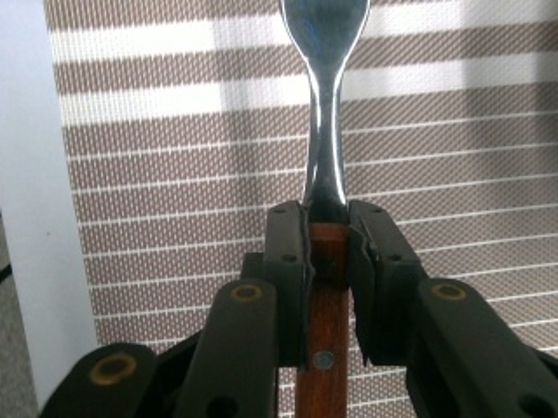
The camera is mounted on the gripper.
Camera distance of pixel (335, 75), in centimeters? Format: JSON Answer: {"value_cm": 9.8}
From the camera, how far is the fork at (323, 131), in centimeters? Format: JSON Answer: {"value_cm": 10.3}
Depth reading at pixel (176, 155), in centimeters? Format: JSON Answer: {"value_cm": 14.7}
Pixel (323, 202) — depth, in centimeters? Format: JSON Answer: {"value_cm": 10.8}
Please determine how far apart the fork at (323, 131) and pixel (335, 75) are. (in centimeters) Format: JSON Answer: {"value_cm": 1.5}
